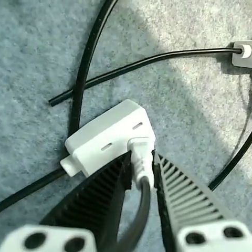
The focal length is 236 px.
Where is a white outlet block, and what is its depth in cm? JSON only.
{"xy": [104, 139], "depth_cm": 13.8}
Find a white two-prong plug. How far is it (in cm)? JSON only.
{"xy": [140, 152], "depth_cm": 12.4}
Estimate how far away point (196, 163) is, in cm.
20.1
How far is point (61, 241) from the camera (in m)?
0.070
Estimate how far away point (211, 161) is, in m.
0.209
